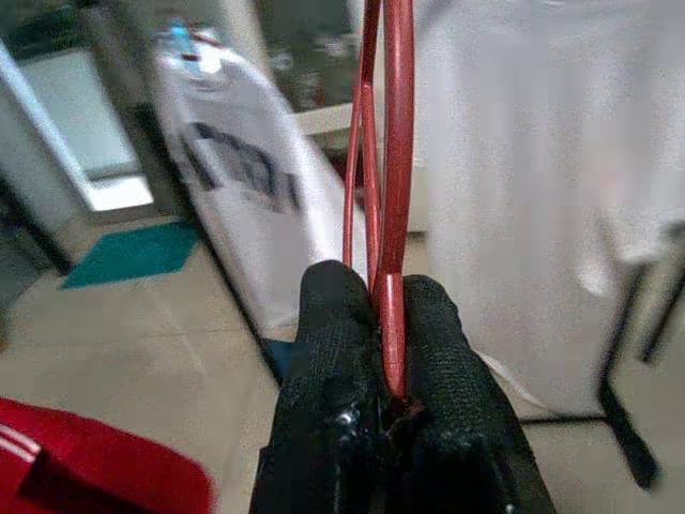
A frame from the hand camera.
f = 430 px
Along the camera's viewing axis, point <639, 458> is 803 millimeters out.
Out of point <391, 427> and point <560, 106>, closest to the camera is point <391, 427>.
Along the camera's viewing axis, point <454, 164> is 638 millimeters out.
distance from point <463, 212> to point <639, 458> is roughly 591 millimeters
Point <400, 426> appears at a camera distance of 61 millimeters.
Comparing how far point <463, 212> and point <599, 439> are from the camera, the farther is point <599, 439>.
